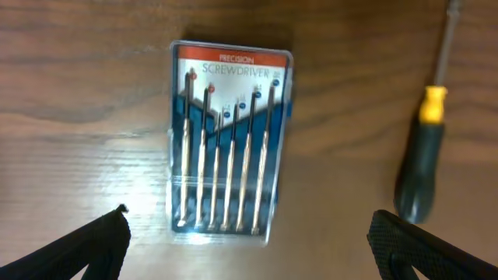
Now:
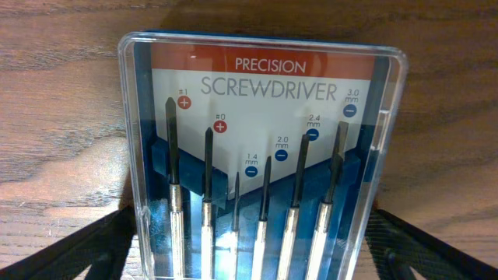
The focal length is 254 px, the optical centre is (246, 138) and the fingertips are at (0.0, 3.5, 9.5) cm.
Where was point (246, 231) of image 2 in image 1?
[224, 147]
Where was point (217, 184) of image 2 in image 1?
[209, 120]
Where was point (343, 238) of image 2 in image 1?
[274, 152]
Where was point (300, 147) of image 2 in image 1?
[251, 100]
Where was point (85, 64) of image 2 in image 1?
[143, 55]
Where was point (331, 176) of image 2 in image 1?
[267, 115]
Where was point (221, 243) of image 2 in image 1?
[210, 154]
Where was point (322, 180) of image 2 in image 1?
[263, 118]
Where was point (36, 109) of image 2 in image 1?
[114, 79]
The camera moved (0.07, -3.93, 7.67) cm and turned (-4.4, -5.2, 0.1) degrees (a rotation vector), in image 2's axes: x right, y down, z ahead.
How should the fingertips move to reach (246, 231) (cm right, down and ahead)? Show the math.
Same point in image 1: (224, 147)
Lens distortion: small
Without the rotation = (224, 147) rotated by (4.4, 5.2, -0.1) degrees = (247, 127)
Shift in y = 127 − 231 = -104 px
Pixels from centre = 127 − 138 = -11 px
Depth = (focal length × move down − pixels from centre × move ahead) / shift = (254 × (-3.93) − (-11) × 7.67) / (-104) = (-998.22 − (-84.37)) / (-104) = -913.85 / (-104) = 8.8 cm
Right of the camera = (x − centre x) × depth / focal length = (246 − 246) × 8.8 / 254 = 0.0 cm
Down from the camera = (y − centre y) × depth / focal length = (231 − 138) × 8.8 / 254 = 3.2 cm
Offset = (right, down, depth) − fingertips = (0.0, 3.2, 8.8) − (0.0, 3.5, 9.5) = (0.0, -0.3, -0.7) cm
Between the fingers? yes
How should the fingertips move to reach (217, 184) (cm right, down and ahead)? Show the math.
Same point in image 1: (209, 120)
Lens distortion: small
Without the rotation = (209, 120) rotated by (4.4, 5.2, -0.1) degrees = (232, 101)
Shift in y = 101 − 184 = -83 px
Pixels from centre = 101 − 138 = -37 px
Depth = (focal length × move down − pixels from centre × move ahead) / shift = (254 × (-3.93) − (-37) × 7.67) / (-83) = (-998.22 − (-283.79)) / (-83) = -714.43 / (-83) = 8.6 cm
Right of the camera = (x − centre x) × depth / focal length = (217 − 246) × 8.6 / 254 = -1.0 cm
Down from the camera = (y − centre y) × depth / focal length = (184 − 138) × 8.6 / 254 = 1.6 cm
Offset = (right, down, depth) − fingertips = (-1.0, 1.6, 8.6) − (0.0, 3.5, 9.5) = (-1.0, -1.9, -0.9) cm
Between the fingers? no
